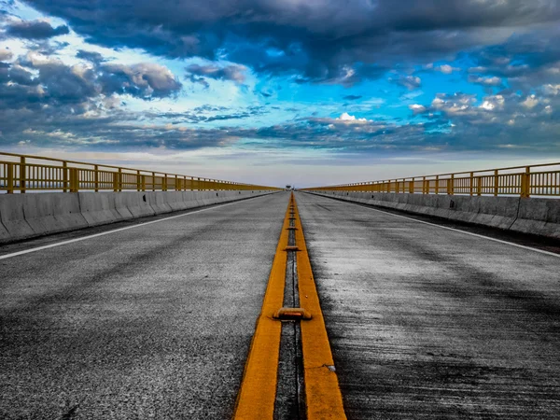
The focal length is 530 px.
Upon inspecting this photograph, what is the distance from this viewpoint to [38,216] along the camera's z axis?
1224 cm

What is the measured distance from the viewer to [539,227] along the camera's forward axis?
41.7 ft

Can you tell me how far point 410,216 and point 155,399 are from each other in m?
18.9

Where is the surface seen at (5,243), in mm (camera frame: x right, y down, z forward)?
(-5217, 629, 10141)

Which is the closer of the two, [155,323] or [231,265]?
[155,323]

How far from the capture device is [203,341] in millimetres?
3758

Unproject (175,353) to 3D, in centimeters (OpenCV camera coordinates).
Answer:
(-68, 94, 349)

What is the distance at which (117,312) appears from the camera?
460 centimetres

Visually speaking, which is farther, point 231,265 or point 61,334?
point 231,265

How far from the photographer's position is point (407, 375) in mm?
3127

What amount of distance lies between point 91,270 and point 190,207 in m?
21.8

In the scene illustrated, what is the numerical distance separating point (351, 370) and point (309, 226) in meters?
11.1

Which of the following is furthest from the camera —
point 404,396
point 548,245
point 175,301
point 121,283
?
point 548,245

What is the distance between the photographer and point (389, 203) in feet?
106

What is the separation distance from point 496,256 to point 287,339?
5953 mm

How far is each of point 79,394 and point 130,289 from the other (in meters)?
2.78

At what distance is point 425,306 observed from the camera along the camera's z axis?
4902mm

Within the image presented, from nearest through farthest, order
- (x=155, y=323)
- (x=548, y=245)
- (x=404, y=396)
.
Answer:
(x=404, y=396) → (x=155, y=323) → (x=548, y=245)

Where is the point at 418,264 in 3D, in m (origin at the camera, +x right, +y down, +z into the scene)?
(1.94, 0.76, 7.47)

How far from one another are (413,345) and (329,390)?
110cm

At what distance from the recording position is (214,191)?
133 ft

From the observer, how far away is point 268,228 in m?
13.4

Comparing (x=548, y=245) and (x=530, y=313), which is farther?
(x=548, y=245)
